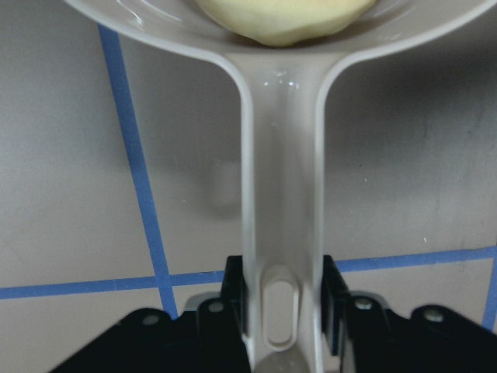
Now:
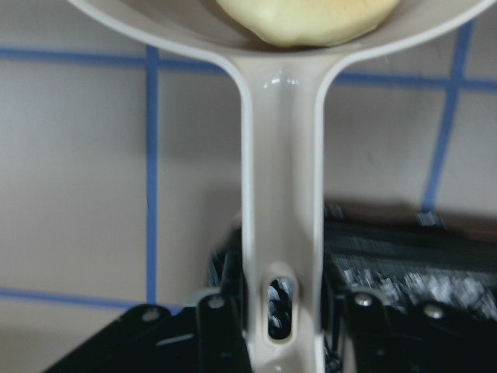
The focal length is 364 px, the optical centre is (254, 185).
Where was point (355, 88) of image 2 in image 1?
[395, 273]
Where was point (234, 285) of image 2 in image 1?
on the gripper
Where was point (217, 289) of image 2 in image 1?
on the gripper
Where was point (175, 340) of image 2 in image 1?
on the gripper
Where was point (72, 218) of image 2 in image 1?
out of view
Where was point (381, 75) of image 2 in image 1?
[423, 257]
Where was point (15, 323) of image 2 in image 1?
out of view
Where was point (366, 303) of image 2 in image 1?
on the gripper
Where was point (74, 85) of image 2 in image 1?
[82, 315]
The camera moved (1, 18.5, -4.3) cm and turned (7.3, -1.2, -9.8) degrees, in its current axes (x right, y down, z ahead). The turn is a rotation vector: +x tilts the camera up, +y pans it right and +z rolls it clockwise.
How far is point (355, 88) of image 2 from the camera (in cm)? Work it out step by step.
Same point in image 1: (395, 273)
Lens distortion: small
Corrected for the turn = (395, 273) rotated by (-7.3, 1.2, 9.8) degrees = (388, 350)
Disparity in y = 350 - 88 = 262 px
Pixels from centre = 350 - 185 = 165 px
Depth = (focal length × move down - pixels from centre × move ahead) / disparity = (364 × 18.5 - 165 × (-4.3)) / 262 = (6734 - (-709.5)) / 262 = 7443.5 / 262 = 28.4 cm
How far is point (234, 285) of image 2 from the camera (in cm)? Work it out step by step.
Same point in image 1: it moves with the camera, so can't triangulate
Depth by eye ≈ 12.7 cm
